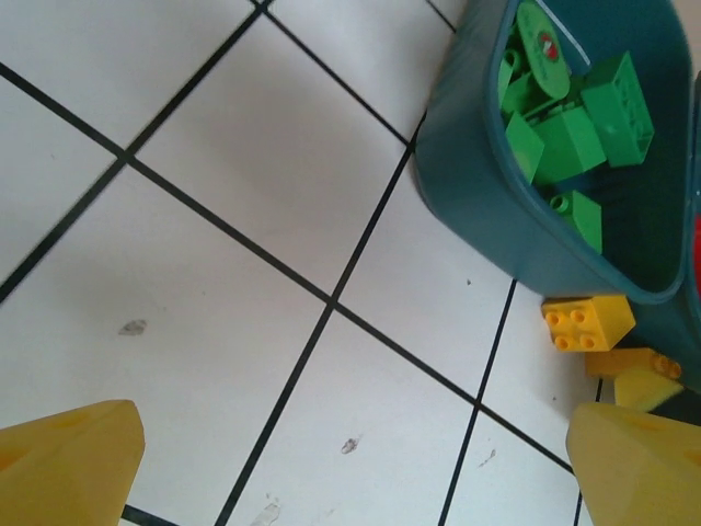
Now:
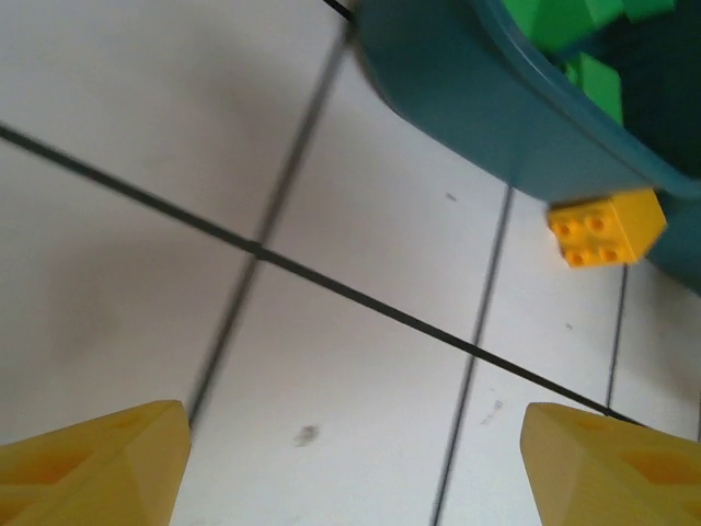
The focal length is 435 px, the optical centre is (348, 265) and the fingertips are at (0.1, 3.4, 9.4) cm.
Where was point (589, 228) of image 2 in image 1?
[573, 319]
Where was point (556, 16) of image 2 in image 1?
[556, 161]
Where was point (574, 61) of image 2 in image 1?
[568, 194]
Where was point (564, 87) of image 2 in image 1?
[549, 213]
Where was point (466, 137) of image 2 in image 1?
[484, 240]
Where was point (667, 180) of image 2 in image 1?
[628, 290]
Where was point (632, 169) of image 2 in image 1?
[602, 278]
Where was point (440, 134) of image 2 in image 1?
[465, 235]
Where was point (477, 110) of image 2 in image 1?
[494, 224]
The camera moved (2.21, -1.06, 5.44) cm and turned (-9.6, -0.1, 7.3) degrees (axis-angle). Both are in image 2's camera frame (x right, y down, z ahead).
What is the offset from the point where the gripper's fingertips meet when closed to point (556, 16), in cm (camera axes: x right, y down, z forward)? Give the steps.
In image 1: (556, 161)
Lens distortion: small
Without the rotation = (556, 161) rotated by (9.6, 0.1, -7.3) degrees = (549, 52)
Shift in y = 52 − 16 = 36 px
Pixels from centre = 52 − 265 = -213 px
Depth = (focal length × move down − pixels from centre × move ahead) / shift = (435 × (-1.06) − (-213) × 5.44) / 36 = (-461.1 − (-1158.72)) / 36 = 697.62 / 36 = 19.4 cm
Right of the camera ≈ 9.4 cm
Down from the camera ≈ -11.2 cm
Offset = (right, down, depth) − fingertips = (9.4, -11.2, 19.4) − (0.1, 3.4, 9.4) = (9.3, -14.6, 10.0) cm
Would the fingertips close on that exact spot? no
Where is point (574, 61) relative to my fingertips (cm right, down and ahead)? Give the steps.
In image 1: (568, 194)
Lens distortion: small
Without the rotation = (568, 194) rotated by (9.6, 0.1, -7.3) degrees = (564, 87)
Shift in y = 87 − 61 = 26 px
Pixels from centre = 87 − 265 = -178 px
Depth = (focal length × move down − pixels from centre × move ahead) / shift = (435 × (-1.06) − (-178) × 5.44) / 26 = (-461.1 − (-968.32)) / 26 = 507.22 / 26 = 19.5 cm
Right of the camera ≈ 10.3 cm
Down from the camera ≈ -9.3 cm
Offset = (right, down, depth) − fingertips = (10.3, -9.3, 19.5) − (0.1, 3.4, 9.4) = (10.2, -12.7, 10.1) cm
Would the fingertips close on that exact spot? no
